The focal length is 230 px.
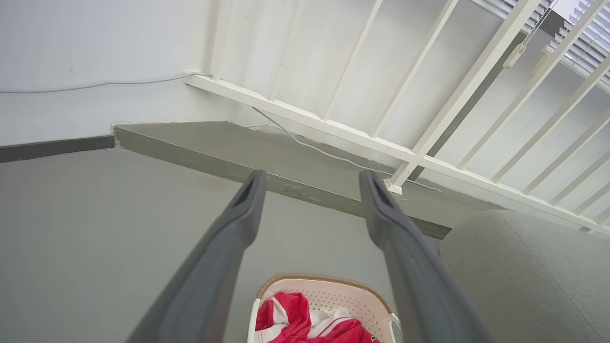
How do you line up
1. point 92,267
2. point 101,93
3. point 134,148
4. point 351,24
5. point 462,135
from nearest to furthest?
point 92,267 < point 101,93 < point 134,148 < point 351,24 < point 462,135

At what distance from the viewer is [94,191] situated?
0.582 meters

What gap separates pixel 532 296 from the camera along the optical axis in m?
0.453

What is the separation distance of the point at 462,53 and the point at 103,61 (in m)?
1.190

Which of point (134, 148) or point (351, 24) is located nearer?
point (134, 148)

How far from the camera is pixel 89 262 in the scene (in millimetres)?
456

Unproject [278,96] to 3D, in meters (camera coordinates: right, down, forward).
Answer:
(-0.109, -0.292, 1.011)

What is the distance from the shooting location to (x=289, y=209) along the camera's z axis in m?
0.773

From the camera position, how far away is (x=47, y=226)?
1.561 feet

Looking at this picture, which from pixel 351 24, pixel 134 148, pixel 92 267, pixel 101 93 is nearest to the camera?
pixel 92 267

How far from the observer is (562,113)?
785mm

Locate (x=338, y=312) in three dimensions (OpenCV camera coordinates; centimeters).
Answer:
(7.8, 33.4, 50.9)

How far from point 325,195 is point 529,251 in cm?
54.8

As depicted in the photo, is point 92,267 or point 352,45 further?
point 352,45

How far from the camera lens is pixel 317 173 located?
88.2cm

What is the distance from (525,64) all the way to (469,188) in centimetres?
63.8

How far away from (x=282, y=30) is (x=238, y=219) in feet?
2.991

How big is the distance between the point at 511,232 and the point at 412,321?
70.7 cm

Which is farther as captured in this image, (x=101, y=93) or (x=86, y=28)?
(x=101, y=93)

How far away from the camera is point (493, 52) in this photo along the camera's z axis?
0.671 metres

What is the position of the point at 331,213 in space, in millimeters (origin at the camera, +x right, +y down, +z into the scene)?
(99, 180, 833)

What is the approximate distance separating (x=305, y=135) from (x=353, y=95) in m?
0.273

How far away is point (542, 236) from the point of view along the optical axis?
0.533 m
